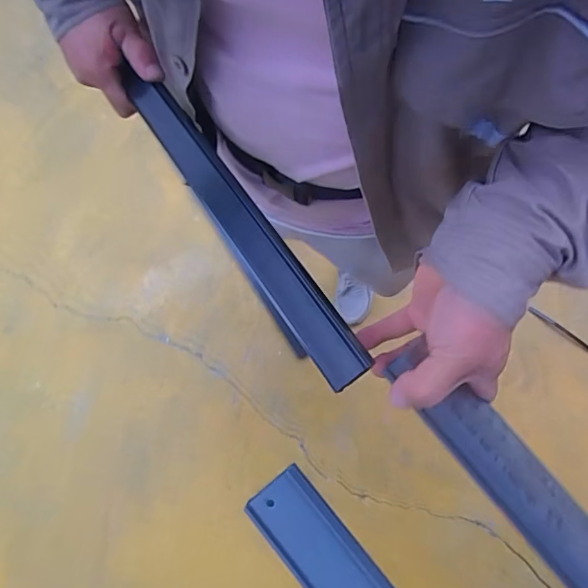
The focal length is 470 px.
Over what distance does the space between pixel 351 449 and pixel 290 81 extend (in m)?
1.198

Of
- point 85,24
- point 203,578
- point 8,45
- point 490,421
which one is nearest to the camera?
point 490,421

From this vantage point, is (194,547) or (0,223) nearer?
(194,547)

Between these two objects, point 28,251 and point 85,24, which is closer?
point 85,24

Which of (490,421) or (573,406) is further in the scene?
(573,406)

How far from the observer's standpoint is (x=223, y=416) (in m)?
1.472

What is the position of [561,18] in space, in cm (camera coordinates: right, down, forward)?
(13.7, -14.1, 24.1)

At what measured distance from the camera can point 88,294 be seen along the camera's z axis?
1510mm

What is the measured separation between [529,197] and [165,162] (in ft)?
4.562

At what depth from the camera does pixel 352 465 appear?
53.34 inches

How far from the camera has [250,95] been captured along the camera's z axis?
391mm

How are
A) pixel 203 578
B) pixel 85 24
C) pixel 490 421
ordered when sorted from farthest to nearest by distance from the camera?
pixel 203 578 → pixel 85 24 → pixel 490 421

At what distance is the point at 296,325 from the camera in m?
0.354

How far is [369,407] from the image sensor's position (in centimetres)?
140.0

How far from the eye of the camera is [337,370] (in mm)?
335

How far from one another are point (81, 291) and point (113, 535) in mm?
738

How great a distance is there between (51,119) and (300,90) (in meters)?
1.546

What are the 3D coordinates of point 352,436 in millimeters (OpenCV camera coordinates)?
(170, 416, 1380)

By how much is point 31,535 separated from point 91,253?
0.863m

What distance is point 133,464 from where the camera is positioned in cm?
143.6

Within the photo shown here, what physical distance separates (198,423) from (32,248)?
774 millimetres

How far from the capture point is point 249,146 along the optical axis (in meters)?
0.452

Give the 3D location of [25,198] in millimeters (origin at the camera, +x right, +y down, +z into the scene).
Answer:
(-871, -309, 1547)
